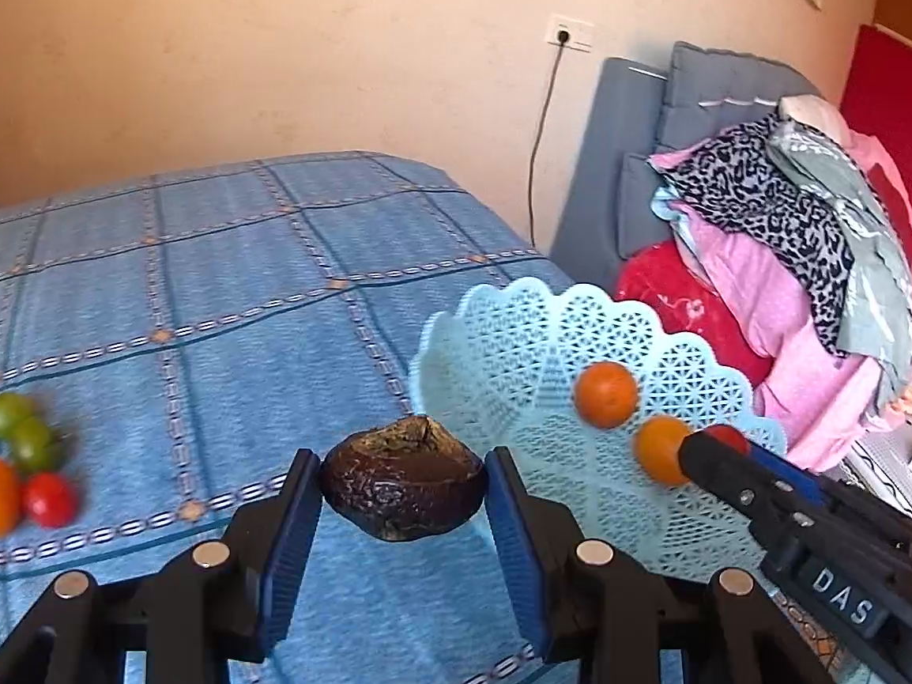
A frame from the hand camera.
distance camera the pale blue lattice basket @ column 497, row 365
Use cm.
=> 27.2
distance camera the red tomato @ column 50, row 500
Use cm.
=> 17.3
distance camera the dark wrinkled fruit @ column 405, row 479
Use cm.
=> 10.6
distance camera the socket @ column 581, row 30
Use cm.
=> 115.0
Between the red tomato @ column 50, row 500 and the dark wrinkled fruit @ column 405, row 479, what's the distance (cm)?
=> 18.3
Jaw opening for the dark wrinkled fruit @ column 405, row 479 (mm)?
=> 37
